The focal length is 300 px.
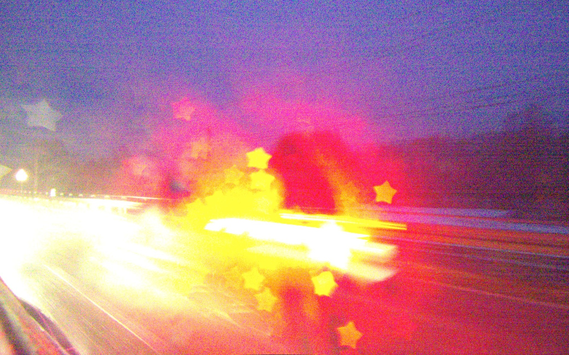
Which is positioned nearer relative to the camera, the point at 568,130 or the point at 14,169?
the point at 14,169

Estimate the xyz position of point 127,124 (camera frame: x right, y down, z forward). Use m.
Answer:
(-1.66, -0.55, 3.21)

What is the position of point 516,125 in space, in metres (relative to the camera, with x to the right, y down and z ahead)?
(30.11, -6.25, 37.59)

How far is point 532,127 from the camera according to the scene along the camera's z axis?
36.2m

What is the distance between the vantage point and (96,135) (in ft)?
11.0

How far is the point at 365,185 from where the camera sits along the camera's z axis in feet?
7.77

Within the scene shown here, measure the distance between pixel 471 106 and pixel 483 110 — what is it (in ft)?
0.84

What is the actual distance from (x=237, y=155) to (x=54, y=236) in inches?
318

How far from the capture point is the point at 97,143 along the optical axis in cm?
340

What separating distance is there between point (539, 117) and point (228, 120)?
157ft

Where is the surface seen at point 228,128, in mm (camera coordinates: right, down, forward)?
(-494, -449, 2825)

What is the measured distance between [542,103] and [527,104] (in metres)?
1.48

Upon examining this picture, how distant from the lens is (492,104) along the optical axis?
6.76 meters

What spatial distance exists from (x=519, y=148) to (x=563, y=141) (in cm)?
441

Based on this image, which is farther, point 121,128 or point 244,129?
point 121,128

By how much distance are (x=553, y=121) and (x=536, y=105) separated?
262 centimetres

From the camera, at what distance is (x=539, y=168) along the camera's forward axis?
36720 millimetres

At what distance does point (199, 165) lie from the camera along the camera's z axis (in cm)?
315

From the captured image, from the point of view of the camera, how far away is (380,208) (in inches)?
84.2

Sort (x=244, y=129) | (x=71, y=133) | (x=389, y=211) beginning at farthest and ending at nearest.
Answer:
(x=71, y=133), (x=244, y=129), (x=389, y=211)

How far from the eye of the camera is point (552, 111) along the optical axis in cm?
3523

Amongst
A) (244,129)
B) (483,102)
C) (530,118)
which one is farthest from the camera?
(530,118)

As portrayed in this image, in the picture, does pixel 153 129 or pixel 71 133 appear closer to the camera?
pixel 153 129
